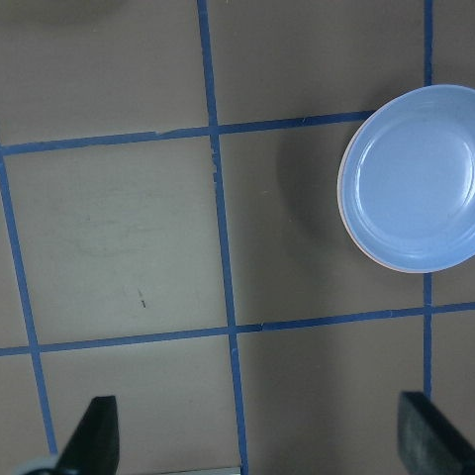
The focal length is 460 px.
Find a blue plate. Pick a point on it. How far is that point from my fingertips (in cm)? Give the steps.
Where the fingertips would meet: pixel (254, 403), depth ≈ 16.0 cm
Blue plate: pixel (430, 175), depth ≈ 52.3 cm
Forward = object depth - fingertip depth = 52.3 - 16.0 = 36.3 cm
Right of the fingertips ≈ 22.9 cm
Down from the fingertips ≈ -13.0 cm
Total distance = √(forward² + right² + down²) = √(36.3² + 22.9² + (-13.0)²) = 44.8 cm
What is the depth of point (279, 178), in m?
0.525
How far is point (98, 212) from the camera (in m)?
0.526
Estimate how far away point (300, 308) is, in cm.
55.8
